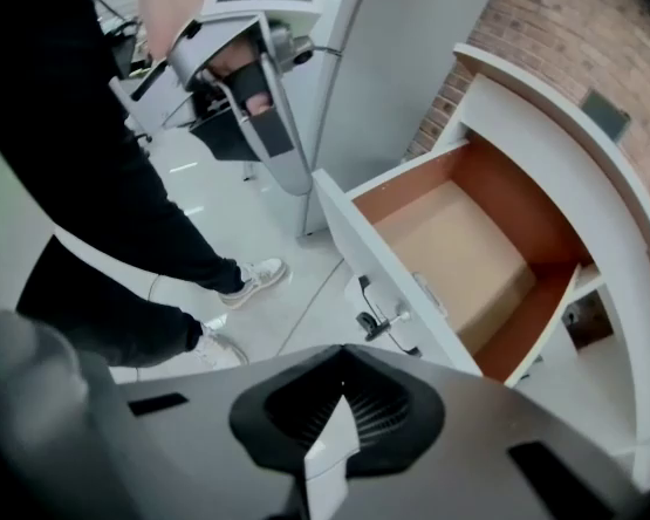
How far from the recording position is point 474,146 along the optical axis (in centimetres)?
20.8

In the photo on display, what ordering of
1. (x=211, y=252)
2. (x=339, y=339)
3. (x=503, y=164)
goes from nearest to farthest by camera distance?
(x=503, y=164) < (x=211, y=252) < (x=339, y=339)

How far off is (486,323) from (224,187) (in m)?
1.160

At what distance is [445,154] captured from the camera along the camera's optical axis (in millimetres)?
208

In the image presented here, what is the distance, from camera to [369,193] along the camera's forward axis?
208 mm

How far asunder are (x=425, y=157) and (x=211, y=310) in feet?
2.337

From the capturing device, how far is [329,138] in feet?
1.452

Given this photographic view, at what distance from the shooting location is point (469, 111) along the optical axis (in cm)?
15.1

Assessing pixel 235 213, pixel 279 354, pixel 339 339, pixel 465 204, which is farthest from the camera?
pixel 235 213

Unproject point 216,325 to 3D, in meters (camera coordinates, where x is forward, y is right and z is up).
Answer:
(0.537, -0.366, -0.216)

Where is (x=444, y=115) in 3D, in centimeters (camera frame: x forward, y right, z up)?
(49.9, 47.3, 59.8)

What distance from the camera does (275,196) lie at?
744 mm

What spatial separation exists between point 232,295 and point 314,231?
0.442 m

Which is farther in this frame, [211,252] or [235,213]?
[235,213]

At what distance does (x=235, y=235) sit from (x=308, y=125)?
0.541 m

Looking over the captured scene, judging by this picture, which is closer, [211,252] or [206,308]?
[211,252]

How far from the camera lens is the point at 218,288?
46.5cm

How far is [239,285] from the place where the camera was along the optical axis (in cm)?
51.5

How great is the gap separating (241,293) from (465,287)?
0.579 m

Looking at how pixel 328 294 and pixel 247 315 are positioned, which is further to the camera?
pixel 328 294

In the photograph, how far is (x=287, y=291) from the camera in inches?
25.77

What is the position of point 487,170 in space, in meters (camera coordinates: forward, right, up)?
(0.211, 0.278, 0.156)

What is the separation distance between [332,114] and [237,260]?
23.68 inches
